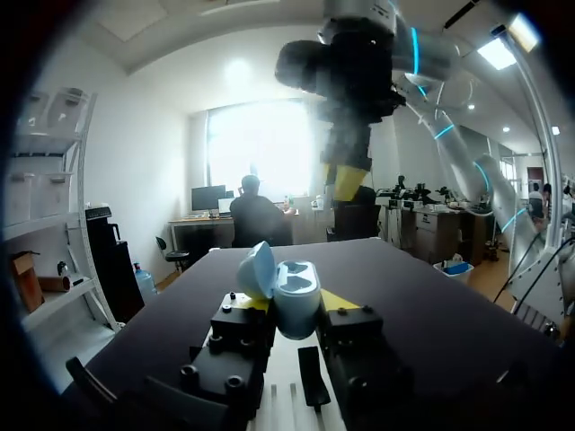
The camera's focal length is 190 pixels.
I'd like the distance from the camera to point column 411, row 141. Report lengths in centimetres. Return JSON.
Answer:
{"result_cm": 241.7}
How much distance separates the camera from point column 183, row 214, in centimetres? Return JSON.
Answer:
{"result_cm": 247.2}
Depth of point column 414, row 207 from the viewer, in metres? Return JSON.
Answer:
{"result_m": 1.792}
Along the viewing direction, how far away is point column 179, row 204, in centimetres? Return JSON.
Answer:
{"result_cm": 236.1}
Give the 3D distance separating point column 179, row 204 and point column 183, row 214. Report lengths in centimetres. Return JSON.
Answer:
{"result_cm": 18.0}
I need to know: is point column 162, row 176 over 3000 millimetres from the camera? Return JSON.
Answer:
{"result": false}
